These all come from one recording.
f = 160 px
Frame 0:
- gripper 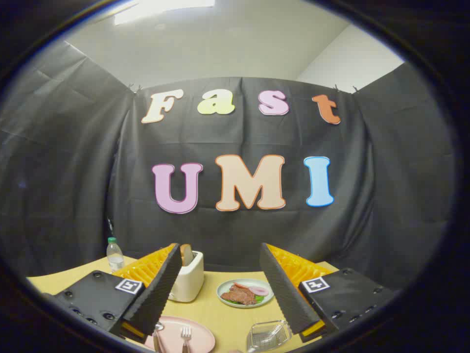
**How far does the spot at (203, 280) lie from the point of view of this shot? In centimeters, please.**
53.2

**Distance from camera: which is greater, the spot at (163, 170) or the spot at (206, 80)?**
spot at (206, 80)

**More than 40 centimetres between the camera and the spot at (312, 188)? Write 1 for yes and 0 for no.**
1

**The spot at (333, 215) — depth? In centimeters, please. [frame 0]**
73.3

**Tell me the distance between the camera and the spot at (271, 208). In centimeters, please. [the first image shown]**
77.9

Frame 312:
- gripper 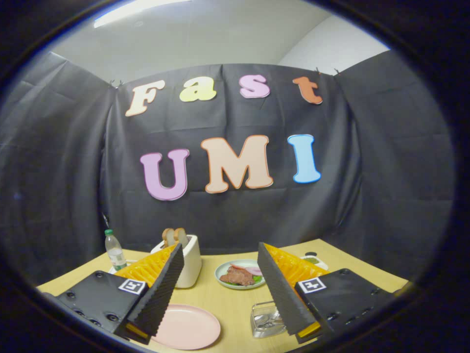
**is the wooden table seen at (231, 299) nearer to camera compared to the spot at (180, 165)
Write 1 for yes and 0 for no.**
1

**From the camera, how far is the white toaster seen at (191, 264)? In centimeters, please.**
43.9

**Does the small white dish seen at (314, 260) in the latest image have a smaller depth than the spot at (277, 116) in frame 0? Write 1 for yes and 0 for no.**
1

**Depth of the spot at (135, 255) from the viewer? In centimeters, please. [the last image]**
57.7

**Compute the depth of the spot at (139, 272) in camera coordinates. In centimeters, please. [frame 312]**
7.3

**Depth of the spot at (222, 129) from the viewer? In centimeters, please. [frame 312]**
85.9

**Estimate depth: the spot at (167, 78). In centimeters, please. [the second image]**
91.9

